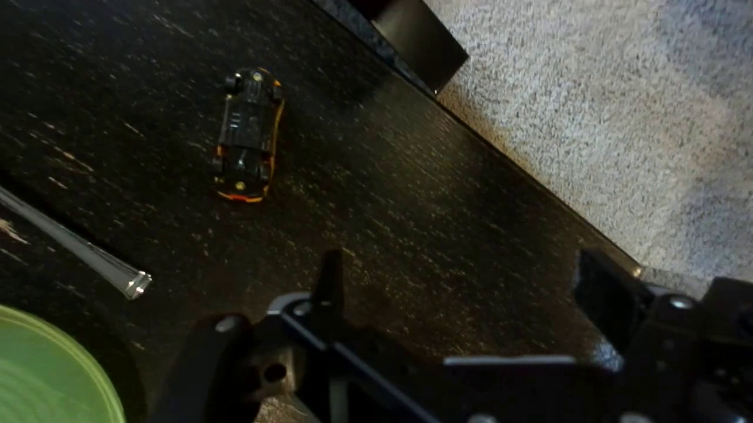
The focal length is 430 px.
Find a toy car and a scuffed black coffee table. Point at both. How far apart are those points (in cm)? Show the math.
Toy car: pixel (249, 135), depth ≈ 23.5 cm
Scuffed black coffee table: pixel (400, 194), depth ≈ 27.1 cm
Offset in the image plane ≈ 8.9 cm
Depth offset = 27.1 - 23.5 = 3.6 cm
Distance = √(offset in the image plane² + depth offset²) = √(8.9² + 3.6²) = 9.6 cm
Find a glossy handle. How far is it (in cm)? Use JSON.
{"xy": [94, 257], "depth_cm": 24.1}
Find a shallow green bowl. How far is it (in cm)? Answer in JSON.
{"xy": [46, 369], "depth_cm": 24.0}
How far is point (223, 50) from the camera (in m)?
0.247
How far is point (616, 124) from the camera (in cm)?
75.0
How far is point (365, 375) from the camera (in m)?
0.085
